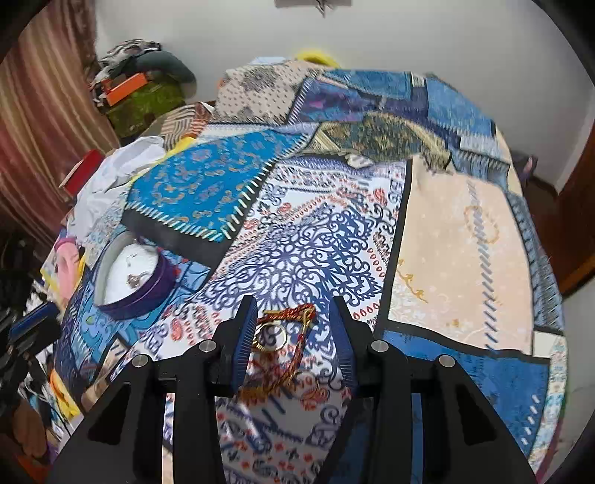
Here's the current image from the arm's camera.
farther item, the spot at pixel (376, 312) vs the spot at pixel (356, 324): the spot at pixel (376, 312)
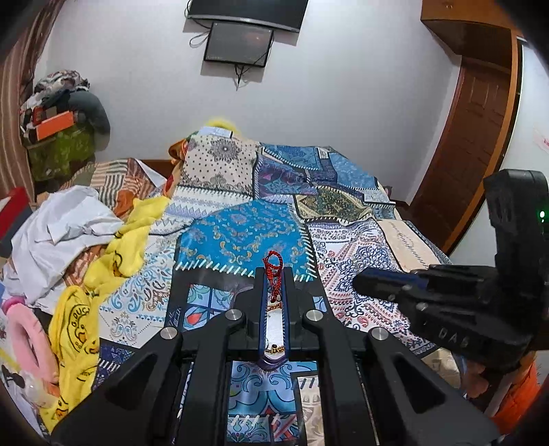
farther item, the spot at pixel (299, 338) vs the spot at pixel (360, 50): the spot at pixel (360, 50)
